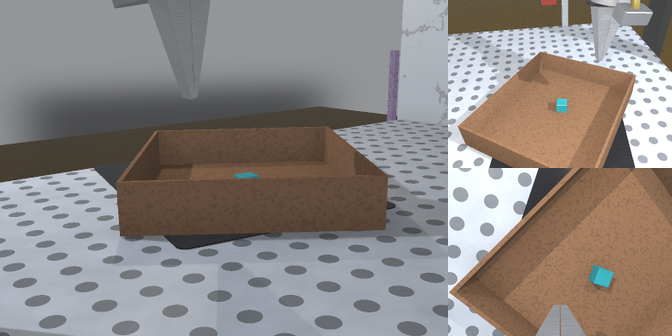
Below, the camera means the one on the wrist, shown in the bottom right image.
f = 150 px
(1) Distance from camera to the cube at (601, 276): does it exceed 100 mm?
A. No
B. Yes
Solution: B
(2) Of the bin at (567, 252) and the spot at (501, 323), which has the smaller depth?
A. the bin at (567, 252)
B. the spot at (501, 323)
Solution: B
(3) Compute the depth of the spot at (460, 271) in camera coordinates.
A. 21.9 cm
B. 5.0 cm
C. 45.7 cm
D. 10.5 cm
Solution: A
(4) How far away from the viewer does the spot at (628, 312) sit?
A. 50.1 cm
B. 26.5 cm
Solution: B
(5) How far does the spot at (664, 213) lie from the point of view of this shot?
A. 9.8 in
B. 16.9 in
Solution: A
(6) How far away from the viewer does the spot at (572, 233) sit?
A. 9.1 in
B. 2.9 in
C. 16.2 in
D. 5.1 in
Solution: A
